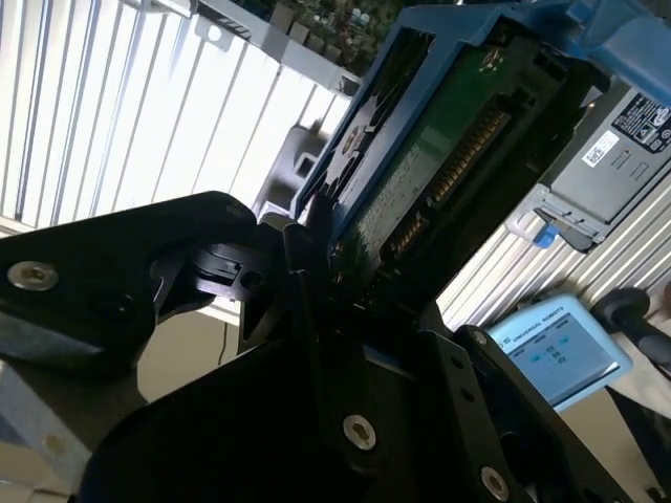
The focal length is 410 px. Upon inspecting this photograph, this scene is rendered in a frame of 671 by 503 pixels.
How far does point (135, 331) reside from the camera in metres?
0.064

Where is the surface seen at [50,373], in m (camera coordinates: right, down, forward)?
(-0.042, 0.018, 0.061)

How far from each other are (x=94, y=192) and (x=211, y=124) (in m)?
0.171

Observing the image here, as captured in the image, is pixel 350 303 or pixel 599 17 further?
pixel 350 303

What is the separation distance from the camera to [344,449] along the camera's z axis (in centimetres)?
6.0

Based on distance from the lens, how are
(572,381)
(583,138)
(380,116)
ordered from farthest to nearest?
(572,381) > (583,138) > (380,116)

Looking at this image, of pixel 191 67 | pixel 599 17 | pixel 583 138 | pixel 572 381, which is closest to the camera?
pixel 599 17

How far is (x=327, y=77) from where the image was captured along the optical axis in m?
0.274

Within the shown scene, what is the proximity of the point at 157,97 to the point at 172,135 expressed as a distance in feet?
0.134

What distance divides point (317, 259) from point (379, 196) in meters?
0.023

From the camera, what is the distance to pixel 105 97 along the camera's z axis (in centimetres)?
43.7

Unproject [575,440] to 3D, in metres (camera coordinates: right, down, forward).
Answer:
(0.052, 0.041, 0.090)

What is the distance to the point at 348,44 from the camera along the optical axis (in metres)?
0.390

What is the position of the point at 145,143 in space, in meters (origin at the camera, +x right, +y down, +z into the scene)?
(-0.215, -0.126, 0.462)

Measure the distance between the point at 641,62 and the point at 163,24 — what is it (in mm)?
447

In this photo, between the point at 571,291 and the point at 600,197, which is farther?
the point at 571,291

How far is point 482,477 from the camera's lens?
0.067 meters

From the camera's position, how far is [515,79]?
0.079m

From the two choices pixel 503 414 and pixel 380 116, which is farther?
pixel 380 116

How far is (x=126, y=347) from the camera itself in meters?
0.061

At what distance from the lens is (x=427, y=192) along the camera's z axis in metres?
0.092

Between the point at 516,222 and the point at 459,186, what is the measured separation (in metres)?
0.310
